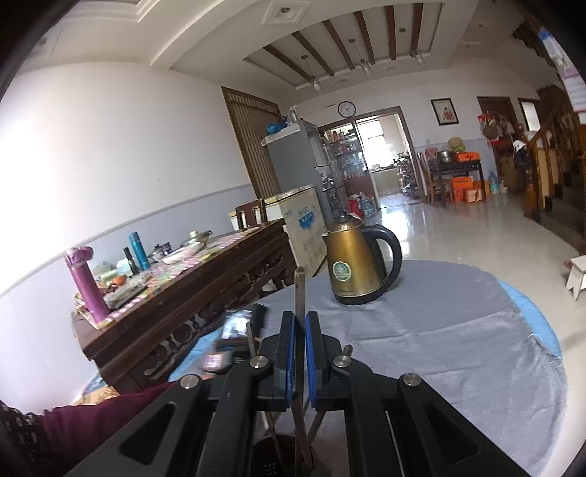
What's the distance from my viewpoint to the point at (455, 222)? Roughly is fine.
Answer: Approximately 2.5 m.
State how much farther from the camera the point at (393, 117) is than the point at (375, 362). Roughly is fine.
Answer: It's 3.3 m deeper.
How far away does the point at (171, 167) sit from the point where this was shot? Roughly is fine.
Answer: 1.6 m.
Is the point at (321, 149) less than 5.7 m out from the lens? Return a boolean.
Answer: True
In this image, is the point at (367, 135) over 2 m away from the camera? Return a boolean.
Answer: True
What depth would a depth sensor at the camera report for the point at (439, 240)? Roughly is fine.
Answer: Roughly 2.2 m from the viewpoint.
